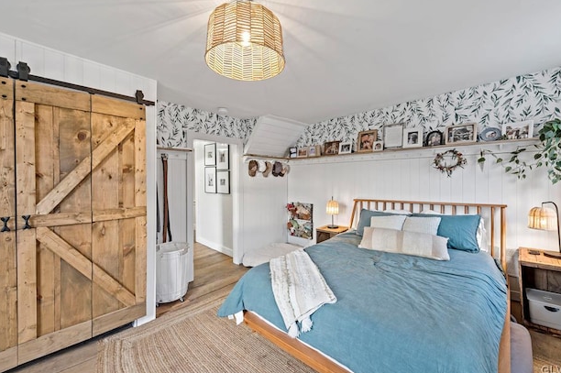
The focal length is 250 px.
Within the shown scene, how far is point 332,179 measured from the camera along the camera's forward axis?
13.9ft

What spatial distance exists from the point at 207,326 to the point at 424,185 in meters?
3.11

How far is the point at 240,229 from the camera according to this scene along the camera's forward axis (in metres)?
4.25

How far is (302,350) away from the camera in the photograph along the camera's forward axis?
5.55 feet

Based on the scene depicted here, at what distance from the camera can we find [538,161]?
2533mm

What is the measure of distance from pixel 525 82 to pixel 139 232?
14.0 ft

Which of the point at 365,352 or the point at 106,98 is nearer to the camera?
the point at 365,352

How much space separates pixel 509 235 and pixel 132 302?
4016 millimetres

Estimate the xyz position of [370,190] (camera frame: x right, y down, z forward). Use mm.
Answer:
(1393, 57, 3783)

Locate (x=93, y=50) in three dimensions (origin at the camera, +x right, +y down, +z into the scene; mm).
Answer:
(-1556, -1126, 2033)

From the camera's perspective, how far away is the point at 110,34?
5.99 ft

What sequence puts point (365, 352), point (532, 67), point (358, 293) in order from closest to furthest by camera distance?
point (365, 352)
point (358, 293)
point (532, 67)

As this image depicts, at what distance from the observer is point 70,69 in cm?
209

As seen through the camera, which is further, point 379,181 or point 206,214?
point 206,214

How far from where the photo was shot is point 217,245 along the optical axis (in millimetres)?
5006

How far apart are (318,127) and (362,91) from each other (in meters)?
1.53

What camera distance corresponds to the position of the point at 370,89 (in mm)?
2922

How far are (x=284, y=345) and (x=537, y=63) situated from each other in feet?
11.2

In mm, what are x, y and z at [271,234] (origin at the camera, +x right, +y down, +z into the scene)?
(-169, 923, 4748)

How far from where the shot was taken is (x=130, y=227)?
2.35 m

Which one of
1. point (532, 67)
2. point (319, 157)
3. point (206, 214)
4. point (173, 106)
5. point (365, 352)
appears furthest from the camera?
point (206, 214)

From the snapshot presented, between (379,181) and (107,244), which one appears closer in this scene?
(107,244)

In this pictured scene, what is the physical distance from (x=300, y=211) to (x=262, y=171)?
1.07m
